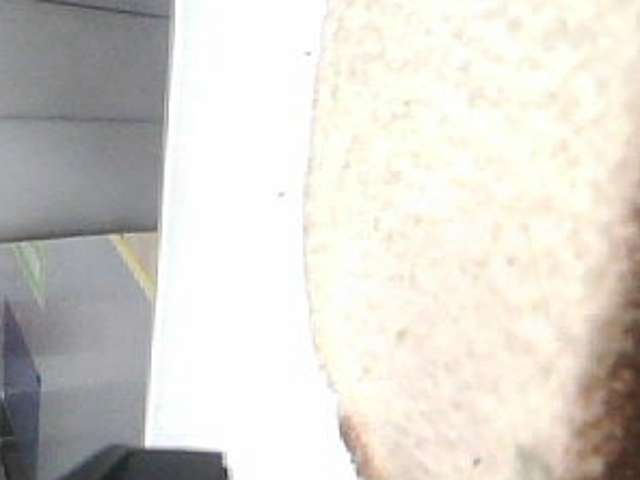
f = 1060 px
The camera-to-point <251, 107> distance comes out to 0.457m.
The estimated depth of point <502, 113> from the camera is 0.094m.
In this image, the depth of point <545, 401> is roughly 0.083m.
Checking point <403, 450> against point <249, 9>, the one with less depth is point <403, 450>.
